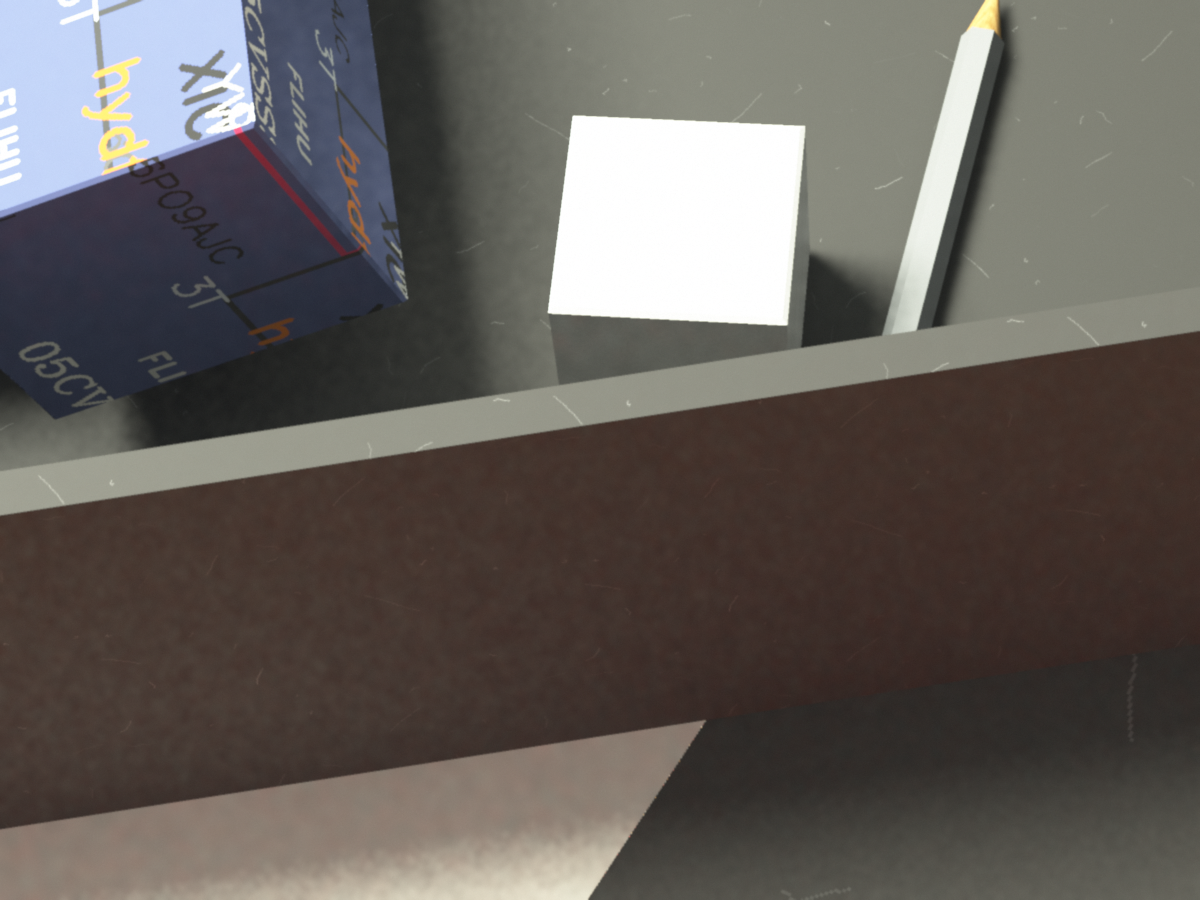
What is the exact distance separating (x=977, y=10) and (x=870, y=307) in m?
0.08

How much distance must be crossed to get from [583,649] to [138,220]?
0.381 ft

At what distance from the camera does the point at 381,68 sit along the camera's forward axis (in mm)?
863

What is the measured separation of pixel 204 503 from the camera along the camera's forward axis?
0.68 m

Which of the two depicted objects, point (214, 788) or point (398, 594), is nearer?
point (398, 594)

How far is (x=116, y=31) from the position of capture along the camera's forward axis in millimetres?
740

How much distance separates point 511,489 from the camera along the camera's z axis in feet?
2.27

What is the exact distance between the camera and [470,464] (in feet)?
2.25

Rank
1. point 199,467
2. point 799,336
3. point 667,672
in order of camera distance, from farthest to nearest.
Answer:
point 799,336, point 667,672, point 199,467

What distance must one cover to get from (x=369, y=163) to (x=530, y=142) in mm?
79

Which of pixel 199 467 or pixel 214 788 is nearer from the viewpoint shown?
pixel 199 467

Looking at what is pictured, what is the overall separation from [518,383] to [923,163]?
0.10 m

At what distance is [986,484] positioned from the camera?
28.18 inches

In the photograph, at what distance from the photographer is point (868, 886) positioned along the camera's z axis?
2.501 ft

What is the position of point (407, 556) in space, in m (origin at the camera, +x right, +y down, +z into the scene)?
(-0.034, 0.019, 0.709)

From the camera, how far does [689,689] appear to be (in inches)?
30.30

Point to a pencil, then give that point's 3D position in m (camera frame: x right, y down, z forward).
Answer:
(947, 174), at (0.073, -0.058, 0.829)

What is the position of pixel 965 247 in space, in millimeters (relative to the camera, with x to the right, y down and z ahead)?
(77, -42, 830)
